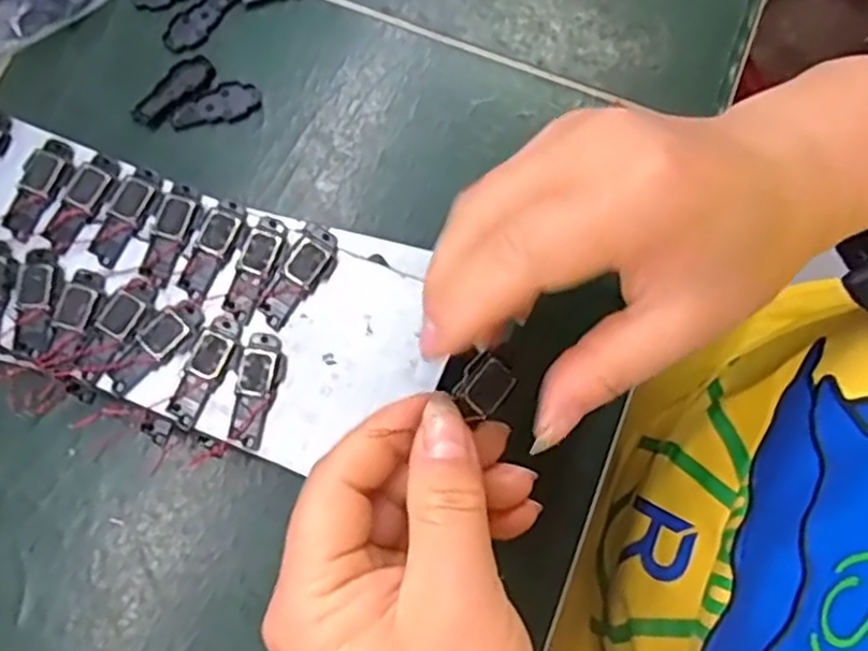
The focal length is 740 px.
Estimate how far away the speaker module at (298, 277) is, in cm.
27.0
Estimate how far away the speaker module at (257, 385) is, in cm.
25.8
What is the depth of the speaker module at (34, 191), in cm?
27.5
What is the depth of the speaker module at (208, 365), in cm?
25.9
